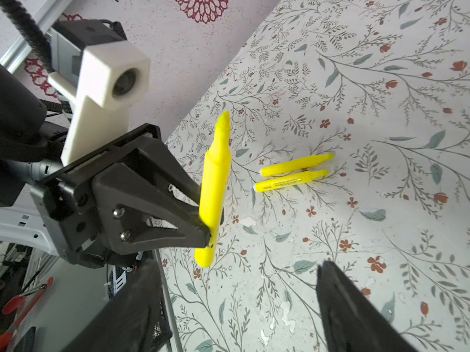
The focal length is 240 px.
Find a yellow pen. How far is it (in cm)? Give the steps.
Location: (302, 177)
Edges: (255, 188), (328, 172)
Size in the image = sqrt((328 - 255)^2 + (188 - 172)^2) = 75 px
True size: about 11.7 cm
Depth = focal length * true size / size in the image = 240 * 11.7 / 75 = 37.4 cm
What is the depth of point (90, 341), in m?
0.058
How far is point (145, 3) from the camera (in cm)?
60.9
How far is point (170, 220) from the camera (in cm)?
14.4
